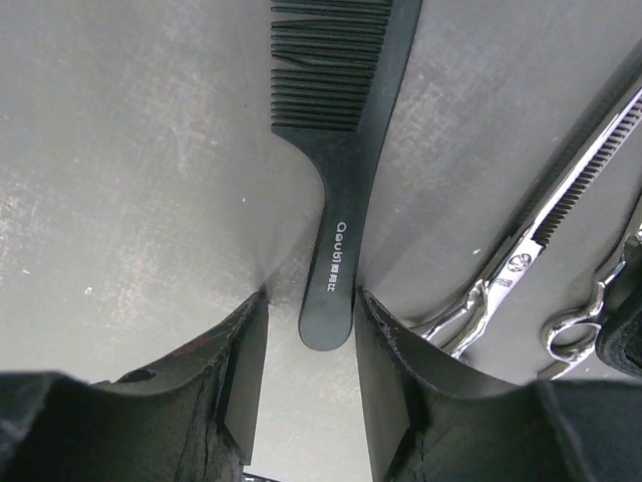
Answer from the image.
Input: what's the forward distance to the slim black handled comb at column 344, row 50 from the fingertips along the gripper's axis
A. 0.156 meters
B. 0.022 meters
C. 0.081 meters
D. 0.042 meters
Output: B. 0.022 meters
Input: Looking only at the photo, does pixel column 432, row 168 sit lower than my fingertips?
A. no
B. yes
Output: A. no
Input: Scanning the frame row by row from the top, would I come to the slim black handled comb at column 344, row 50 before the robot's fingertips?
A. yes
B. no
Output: A. yes
